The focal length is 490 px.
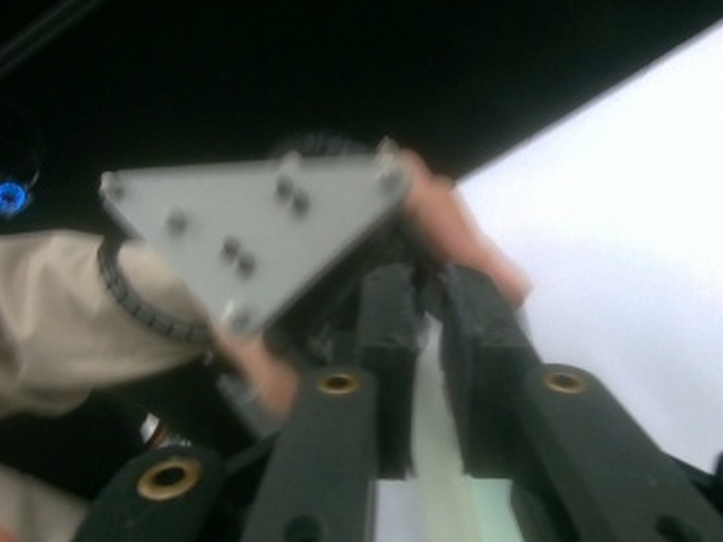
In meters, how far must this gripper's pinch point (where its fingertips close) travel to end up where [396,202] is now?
0.029

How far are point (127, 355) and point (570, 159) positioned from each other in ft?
1.224

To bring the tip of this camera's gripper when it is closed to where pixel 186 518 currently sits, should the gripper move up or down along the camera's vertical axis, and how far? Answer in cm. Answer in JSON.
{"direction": "down", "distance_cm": 1.9}

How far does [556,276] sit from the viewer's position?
1.091 feet

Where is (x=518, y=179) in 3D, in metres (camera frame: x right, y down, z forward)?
(0.141, -0.082, 0.436)

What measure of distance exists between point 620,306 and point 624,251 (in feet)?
0.155

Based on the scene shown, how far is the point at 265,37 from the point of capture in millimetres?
918

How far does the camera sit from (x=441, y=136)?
105.4 cm

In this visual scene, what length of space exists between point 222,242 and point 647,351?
0.772 feet

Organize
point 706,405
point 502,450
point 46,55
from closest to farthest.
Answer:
point 502,450, point 706,405, point 46,55

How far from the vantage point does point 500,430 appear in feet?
0.252

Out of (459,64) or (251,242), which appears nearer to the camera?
(251,242)

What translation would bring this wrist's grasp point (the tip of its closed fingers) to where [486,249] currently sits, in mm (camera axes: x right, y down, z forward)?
(30, -14, 57)

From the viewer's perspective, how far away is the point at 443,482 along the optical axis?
270 millimetres

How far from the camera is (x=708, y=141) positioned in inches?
13.62

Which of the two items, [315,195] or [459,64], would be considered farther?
[459,64]

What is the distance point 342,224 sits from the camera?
0.128 metres

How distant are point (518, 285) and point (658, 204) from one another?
0.739 feet

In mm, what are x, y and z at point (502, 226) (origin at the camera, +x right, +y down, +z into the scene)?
(117, -36, 401)

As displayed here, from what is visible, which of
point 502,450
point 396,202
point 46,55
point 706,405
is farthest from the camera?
point 46,55

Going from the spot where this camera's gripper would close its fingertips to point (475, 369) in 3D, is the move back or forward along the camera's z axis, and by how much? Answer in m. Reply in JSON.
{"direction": "back", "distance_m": 0.036}

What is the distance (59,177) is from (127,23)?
320 mm

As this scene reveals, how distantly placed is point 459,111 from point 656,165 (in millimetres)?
731

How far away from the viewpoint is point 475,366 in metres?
0.075

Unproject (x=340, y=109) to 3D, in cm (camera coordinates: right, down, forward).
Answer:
(-4.3, -32.8, 100.1)

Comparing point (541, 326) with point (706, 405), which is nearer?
point (706, 405)

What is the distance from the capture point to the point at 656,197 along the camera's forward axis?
33.5cm
